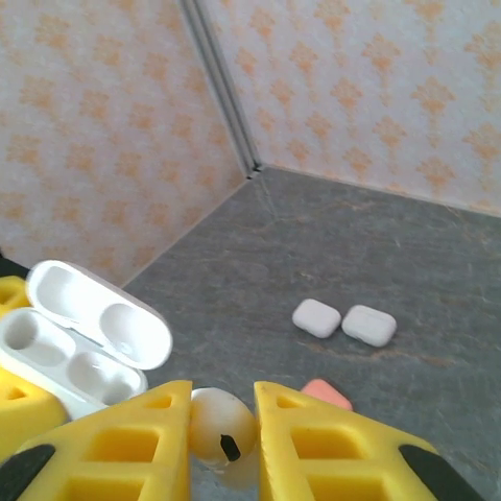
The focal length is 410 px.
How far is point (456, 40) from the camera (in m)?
0.490
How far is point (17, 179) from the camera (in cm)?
67.3
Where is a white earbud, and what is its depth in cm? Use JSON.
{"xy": [219, 426], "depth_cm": 8.3}
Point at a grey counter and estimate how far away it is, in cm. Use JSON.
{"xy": [472, 271], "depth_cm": 51.6}
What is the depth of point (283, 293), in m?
0.606
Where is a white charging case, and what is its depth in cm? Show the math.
Location: (86, 344)
Endpoints: (47, 390), (117, 288)
Size in pixels = √((117 − 47)² + (390 − 288)²) = 124 px
Real size ≈ 4.3 cm
Depth = focal length × real size ÷ size in pixels = 410 × 4.3 ÷ 124 = 14.2 cm
